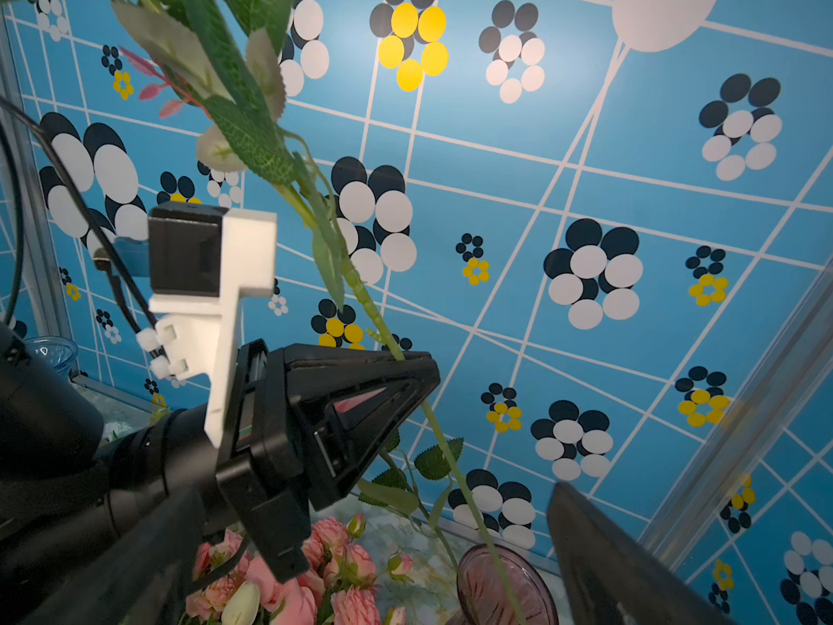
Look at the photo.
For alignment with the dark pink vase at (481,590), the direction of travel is right.
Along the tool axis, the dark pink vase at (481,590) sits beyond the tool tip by 6 in.
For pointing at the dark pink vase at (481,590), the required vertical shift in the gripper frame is down.
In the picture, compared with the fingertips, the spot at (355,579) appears lower.
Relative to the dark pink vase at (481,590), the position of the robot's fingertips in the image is higher.
